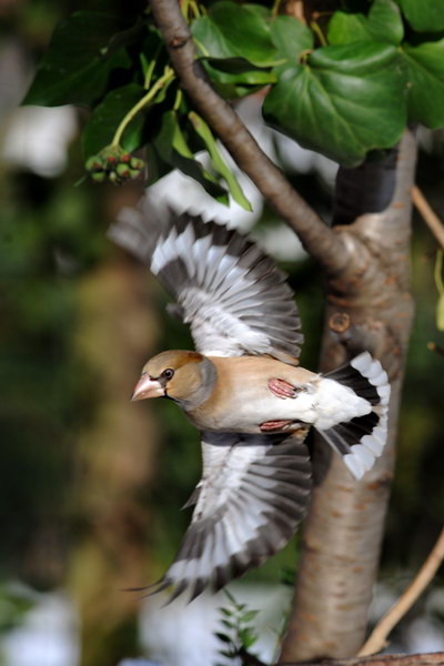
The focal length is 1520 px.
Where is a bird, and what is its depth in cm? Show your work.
Position in the image: (245, 395)
Opposite edges: (199, 215), (275, 552)
Size in pixels = √((275 - 199)² + (552 - 215)²) = 345 px
Real size ≈ 22.9 cm
Depth = focal length × real size / size in pixels = 1520 × 22.9 / 345 = 100.9 cm
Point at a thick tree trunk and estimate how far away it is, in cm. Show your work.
Position in the image: (334, 492)
Opposite edges: (321, 656), (405, 137)
Size in pixels = √((405 - 321)² + (656 - 137)²) = 526 px
Real size ≈ 37.6 cm
Depth = focal length × real size / size in pixels = 1520 × 37.6 / 526 = 108.7 cm
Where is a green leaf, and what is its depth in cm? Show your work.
Position in the image: (342, 101)
Opposite edges: (263, 112), (403, 91)
Size in pixels = √((403 - 263)² + (112 - 91)²) = 142 px
Real size ≈ 9.0 cm
Depth = focal length × real size / size in pixels = 1520 × 9.0 / 142 = 96.3 cm
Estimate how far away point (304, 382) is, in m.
0.996
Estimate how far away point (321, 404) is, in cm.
99.3
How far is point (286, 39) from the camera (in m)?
1.004
